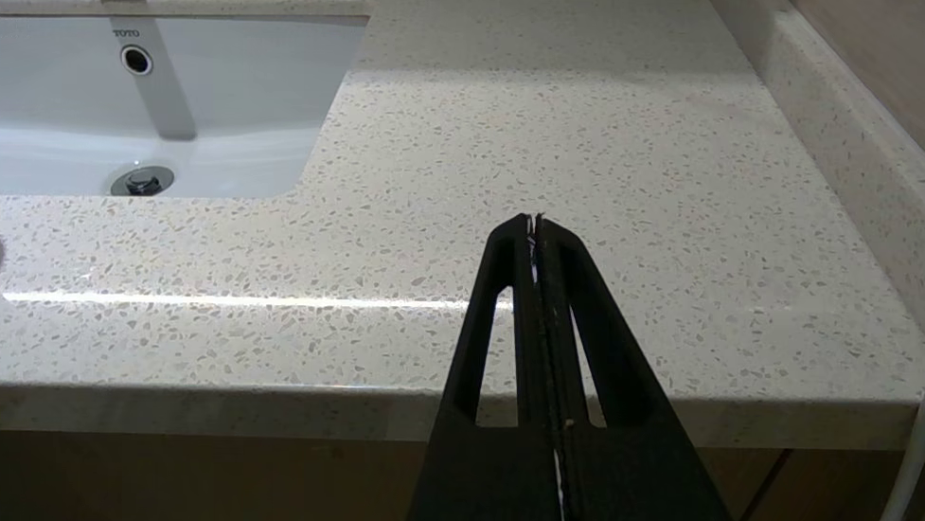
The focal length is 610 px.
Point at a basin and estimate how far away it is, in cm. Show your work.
Pixel: (69, 78)
Endpoints: (122, 18), (122, 172)
Span in the image = 172 − 18 = 154 px
Real span ≈ 13.5 cm
Depth = focal length × real span ÷ span in the image = 610 × 13.5 ÷ 154 = 53.5 cm
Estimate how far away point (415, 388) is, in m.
0.228
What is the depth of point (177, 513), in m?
0.326
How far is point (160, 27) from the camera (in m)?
0.515
